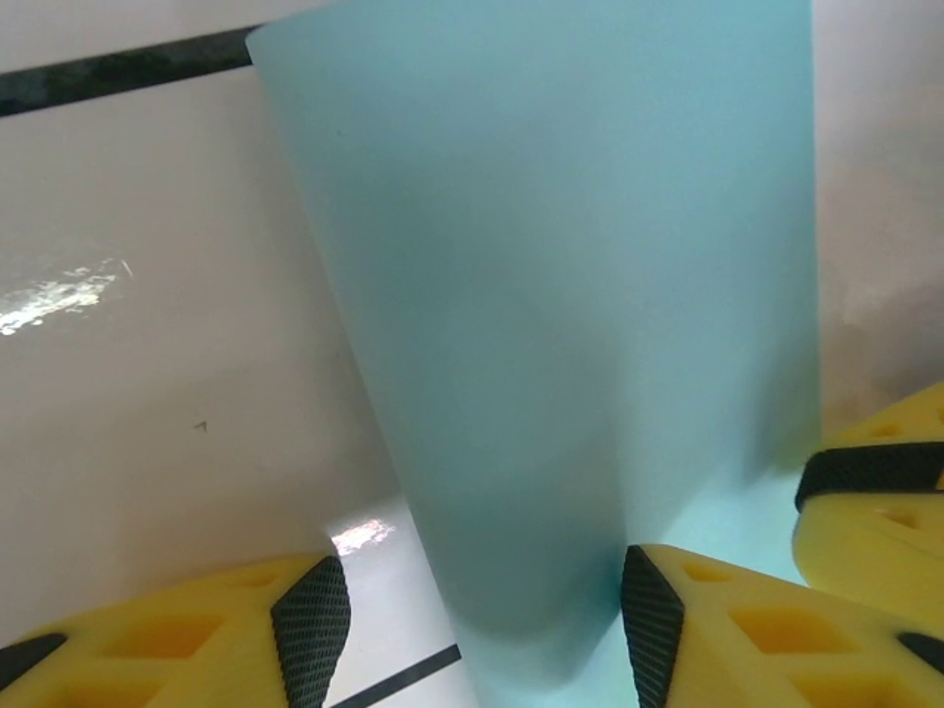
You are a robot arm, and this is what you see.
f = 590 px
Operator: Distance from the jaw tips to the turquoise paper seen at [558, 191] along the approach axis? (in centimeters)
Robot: Approx. 1.7 cm
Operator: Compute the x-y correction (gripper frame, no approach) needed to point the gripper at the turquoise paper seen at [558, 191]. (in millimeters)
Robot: 11 mm right, 56 mm up
